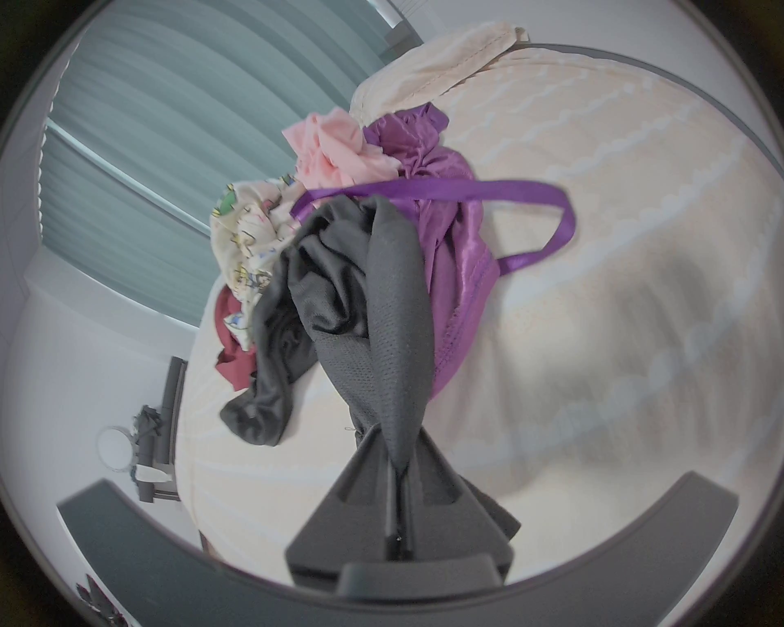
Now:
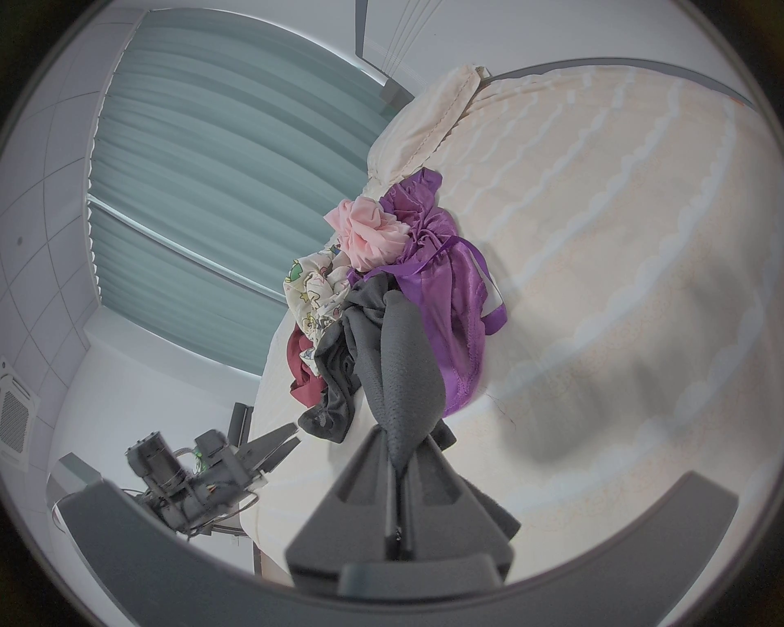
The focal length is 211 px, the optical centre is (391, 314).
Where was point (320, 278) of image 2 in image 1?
[260, 214]
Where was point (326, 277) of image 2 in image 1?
[269, 214]
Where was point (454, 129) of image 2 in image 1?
[470, 79]
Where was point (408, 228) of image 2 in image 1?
[399, 163]
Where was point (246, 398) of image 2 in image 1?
[182, 352]
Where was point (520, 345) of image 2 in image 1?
[575, 372]
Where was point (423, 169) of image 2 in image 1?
[428, 104]
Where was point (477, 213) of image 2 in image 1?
[503, 164]
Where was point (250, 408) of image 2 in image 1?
[185, 364]
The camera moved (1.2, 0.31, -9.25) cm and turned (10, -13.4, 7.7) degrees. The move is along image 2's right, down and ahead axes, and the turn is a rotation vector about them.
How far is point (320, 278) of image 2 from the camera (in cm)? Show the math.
In image 1: (260, 214)
Lens distortion: too large to triangulate
Estimated depth ≈ 33.8 cm
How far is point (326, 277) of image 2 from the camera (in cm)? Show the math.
In image 1: (269, 214)
Lens distortion: too large to triangulate
Estimated depth ≈ 35.1 cm
